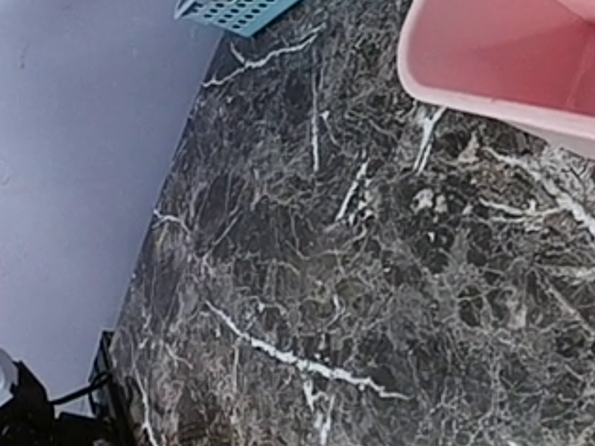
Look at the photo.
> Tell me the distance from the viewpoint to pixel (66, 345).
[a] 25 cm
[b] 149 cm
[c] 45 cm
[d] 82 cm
d
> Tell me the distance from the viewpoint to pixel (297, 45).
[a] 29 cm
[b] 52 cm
b
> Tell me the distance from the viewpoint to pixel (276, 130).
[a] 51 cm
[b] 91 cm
a
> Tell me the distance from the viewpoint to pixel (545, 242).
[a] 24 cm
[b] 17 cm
a
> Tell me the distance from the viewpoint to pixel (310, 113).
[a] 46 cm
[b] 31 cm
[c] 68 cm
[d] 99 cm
a
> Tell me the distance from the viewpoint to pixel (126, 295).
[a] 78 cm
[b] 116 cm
a
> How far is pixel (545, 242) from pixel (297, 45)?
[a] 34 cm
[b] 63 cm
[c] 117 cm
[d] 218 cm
a
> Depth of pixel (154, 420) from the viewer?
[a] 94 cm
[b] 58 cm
b
